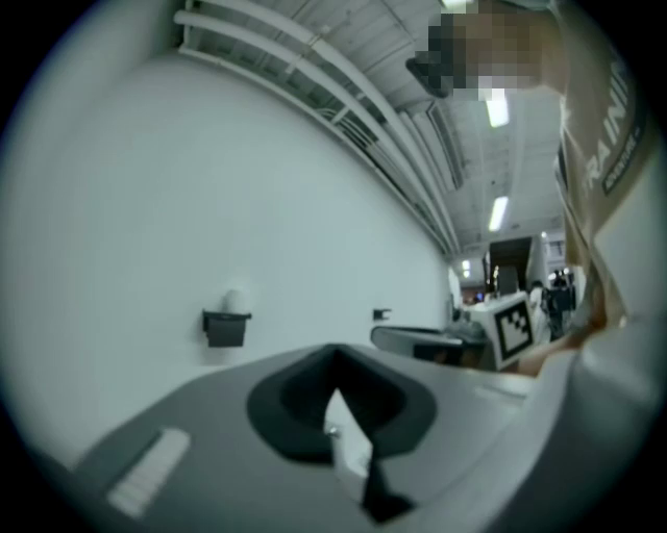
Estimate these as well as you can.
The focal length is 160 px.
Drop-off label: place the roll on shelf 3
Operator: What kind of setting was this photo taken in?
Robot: A large indoor space
Operator: I need to know which of the white toilet paper roll seen at [237, 301] and the spot at [362, 133] is farther from the camera.
Robot: That's the spot at [362, 133].
Operator: Of the spot at [241, 250] and the spot at [355, 358], which sits deeper in the scene?
Robot: The spot at [241, 250].
Operator: Which has the larger distance to the camera, the spot at [293, 231] or the small dark holder seen at [225, 327]?
Robot: The spot at [293, 231], it's more distant.
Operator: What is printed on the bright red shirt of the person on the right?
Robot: The shirt isn't bright red; it is tan or brownish, with white lettering on it.
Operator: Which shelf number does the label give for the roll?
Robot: Shelf 3
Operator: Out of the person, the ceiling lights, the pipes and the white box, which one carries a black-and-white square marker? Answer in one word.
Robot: Box
Operator: How far does the small dark holder seen at [225, 327] sit from the white toilet paper roll seen at [237, 301]? No need to be exact.
Robot: About 10cm, straight-line.
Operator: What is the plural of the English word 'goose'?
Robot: Geese
